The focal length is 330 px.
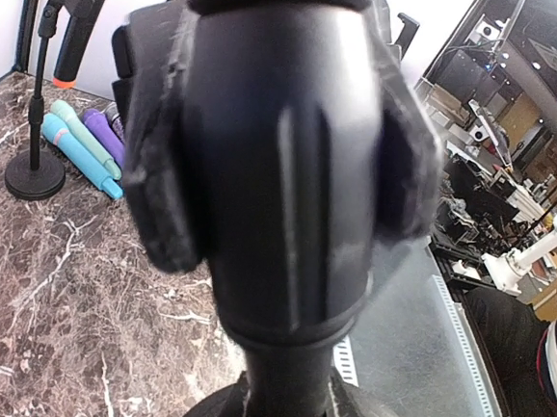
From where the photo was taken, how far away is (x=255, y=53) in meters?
0.039

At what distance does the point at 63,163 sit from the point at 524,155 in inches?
224.23

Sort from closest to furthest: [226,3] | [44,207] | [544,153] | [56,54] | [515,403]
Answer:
[226,3], [44,207], [515,403], [56,54], [544,153]

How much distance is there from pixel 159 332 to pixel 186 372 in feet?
0.201

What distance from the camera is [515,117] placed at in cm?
413.1

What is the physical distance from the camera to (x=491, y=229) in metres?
3.071

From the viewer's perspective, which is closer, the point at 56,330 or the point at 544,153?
the point at 56,330

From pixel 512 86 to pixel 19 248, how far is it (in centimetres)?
572.0

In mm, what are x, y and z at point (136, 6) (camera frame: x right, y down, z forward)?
(-329, -464, 616)

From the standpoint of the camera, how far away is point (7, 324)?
0.283 metres

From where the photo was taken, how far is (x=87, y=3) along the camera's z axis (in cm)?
28.1

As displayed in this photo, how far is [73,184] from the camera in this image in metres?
0.477

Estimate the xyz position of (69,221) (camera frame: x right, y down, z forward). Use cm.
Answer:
(-31.2, 1.9, 42.8)

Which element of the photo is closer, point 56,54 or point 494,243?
point 56,54

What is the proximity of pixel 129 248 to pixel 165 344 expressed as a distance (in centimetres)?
15.4

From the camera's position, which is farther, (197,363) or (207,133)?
(197,363)

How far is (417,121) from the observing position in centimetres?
4.6

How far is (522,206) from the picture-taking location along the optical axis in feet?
10.938

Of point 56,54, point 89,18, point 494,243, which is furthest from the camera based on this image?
point 494,243

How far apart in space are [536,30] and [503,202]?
2.560m

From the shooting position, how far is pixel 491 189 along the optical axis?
311.3cm

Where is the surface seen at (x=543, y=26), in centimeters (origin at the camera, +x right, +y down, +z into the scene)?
(348.9, -239.4, 289.7)

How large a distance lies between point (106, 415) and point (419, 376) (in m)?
0.513
